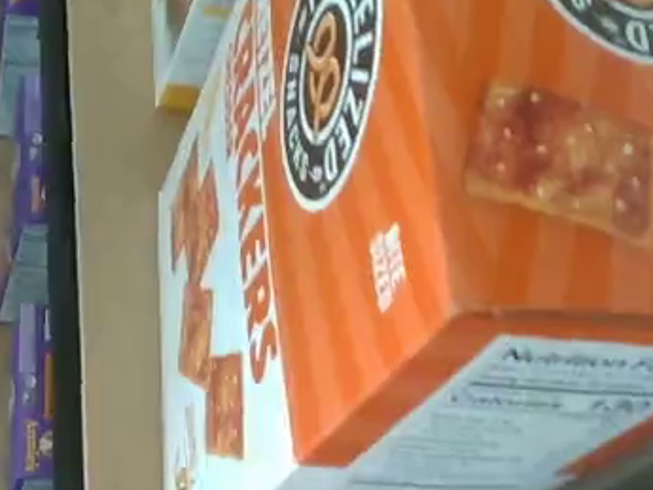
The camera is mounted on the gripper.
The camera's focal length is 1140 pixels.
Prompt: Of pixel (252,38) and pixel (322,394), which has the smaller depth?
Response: pixel (322,394)

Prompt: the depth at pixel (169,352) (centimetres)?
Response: approximately 36.3 cm

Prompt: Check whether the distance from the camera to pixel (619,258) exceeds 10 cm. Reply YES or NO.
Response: YES

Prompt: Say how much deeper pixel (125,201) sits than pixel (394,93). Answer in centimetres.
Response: approximately 20.5 cm

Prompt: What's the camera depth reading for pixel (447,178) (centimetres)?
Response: approximately 18.1 cm

